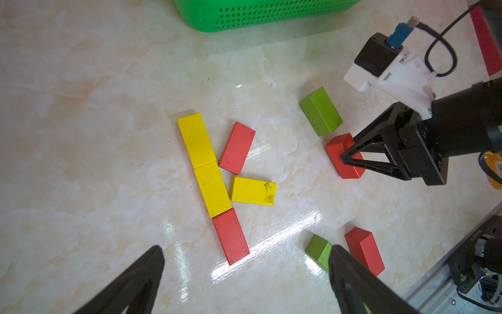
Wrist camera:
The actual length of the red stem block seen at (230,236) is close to 6 centimeters.
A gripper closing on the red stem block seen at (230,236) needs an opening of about 3 centimeters.
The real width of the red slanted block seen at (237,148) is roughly 3 centimeters.
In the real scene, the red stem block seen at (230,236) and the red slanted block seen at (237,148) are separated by 10 centimeters, point to point.
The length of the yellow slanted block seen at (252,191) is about 6 centimeters.
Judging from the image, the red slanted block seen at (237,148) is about 6 centimeters long.
